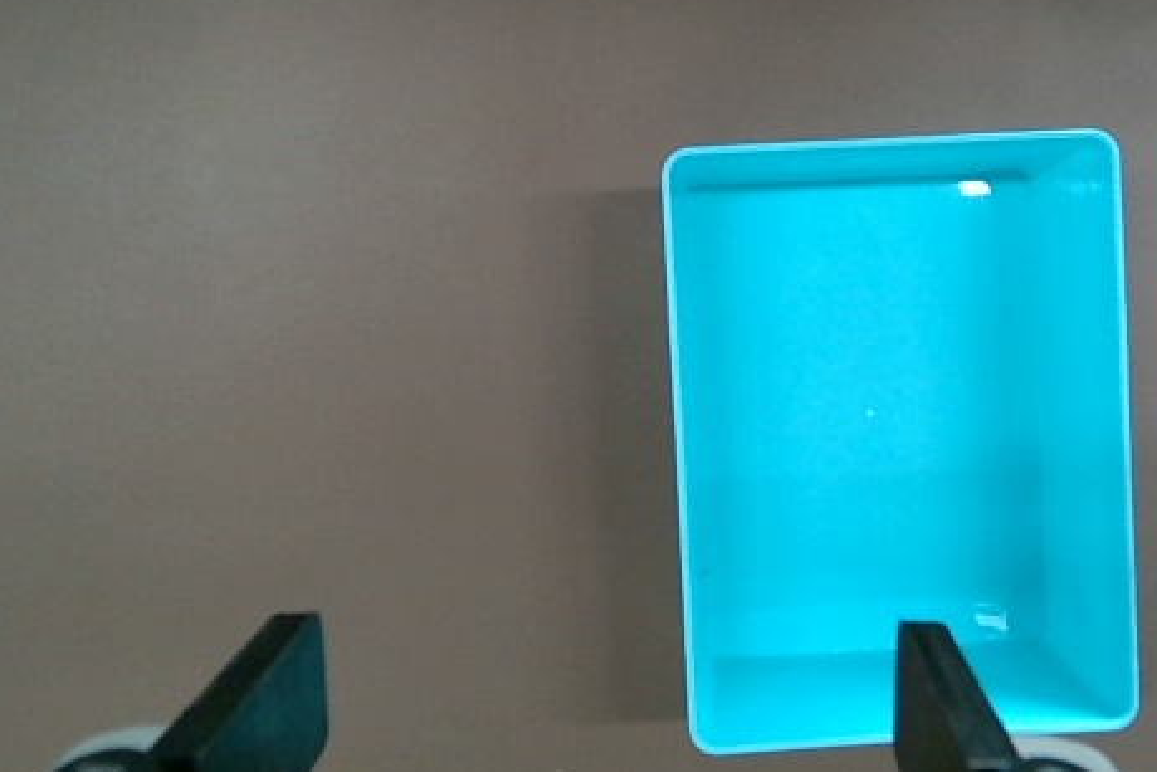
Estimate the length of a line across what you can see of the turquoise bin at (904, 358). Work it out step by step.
Real size ≈ 25.9 cm
Edge pixels: (678, 452), (1127, 430)
Size in pixels = √((1127 - 678)² + (452 - 430)²) = 450 px
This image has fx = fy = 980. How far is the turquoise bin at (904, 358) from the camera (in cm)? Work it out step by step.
Depth = focal length × real size / size in pixels = 980 × 25.9 / 450 = 56.4 cm
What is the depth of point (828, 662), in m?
0.602
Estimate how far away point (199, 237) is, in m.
0.605
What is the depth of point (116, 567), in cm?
60.4
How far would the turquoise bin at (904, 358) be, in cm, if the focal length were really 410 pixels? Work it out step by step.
Depth = focal length × real size / size in pixels = 410 × 25.9 / 450 = 23.6 cm
